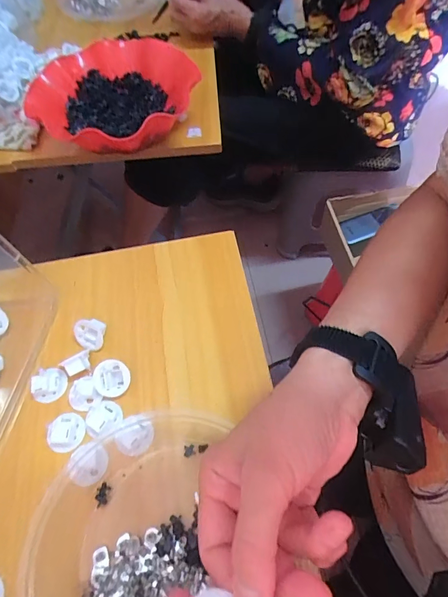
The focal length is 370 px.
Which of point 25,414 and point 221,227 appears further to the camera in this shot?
point 221,227

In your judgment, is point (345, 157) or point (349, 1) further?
point (345, 157)

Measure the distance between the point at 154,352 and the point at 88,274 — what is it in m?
0.123

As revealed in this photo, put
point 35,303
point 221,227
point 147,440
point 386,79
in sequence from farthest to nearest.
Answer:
point 221,227, point 386,79, point 35,303, point 147,440

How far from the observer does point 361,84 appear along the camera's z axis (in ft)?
1.906

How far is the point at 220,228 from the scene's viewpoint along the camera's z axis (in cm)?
120.6

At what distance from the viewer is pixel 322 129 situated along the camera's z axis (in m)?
0.689

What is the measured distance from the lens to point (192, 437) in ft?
1.031

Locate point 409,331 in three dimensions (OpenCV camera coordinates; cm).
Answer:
(12.4, 2.2, 25.0)

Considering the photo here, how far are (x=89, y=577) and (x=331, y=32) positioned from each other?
0.788 m

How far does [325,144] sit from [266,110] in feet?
0.425

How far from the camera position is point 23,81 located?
600 mm

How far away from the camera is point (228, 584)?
0.183 metres

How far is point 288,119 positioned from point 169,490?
2.170 feet

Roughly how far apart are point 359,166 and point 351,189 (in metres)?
0.082

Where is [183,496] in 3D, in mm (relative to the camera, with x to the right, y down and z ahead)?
(-32, 158, 297)

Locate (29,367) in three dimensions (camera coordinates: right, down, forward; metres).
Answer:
(-0.190, 0.067, 0.363)

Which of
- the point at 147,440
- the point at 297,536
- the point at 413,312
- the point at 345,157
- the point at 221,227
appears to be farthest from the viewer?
the point at 221,227

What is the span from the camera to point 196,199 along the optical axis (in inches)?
42.81

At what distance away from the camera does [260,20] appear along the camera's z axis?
0.644m

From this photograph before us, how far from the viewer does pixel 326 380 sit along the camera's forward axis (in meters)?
0.211

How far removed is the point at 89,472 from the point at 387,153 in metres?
0.744

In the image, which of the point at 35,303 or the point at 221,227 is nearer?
the point at 35,303
